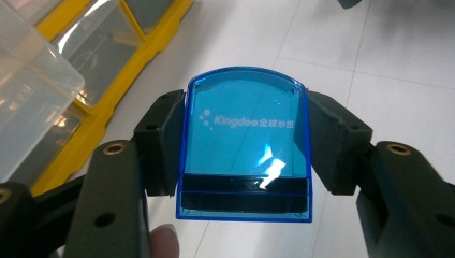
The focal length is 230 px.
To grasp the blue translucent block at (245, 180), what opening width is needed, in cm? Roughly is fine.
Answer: 5cm wide.
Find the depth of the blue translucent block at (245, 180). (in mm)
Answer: It's 92mm away.
